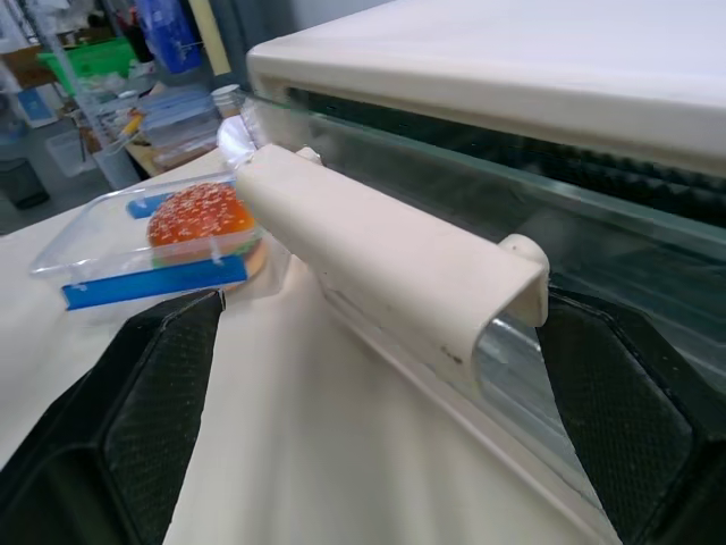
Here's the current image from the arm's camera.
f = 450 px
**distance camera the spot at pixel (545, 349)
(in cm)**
~9.3 centimetres

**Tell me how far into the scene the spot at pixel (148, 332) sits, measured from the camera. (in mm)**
~71 millimetres

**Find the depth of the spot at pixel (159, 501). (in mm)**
~67 millimetres

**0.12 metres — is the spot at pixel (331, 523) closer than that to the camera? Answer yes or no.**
no

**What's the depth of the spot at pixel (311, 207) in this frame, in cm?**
~12.5 centimetres

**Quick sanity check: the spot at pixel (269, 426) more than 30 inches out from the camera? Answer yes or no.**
no

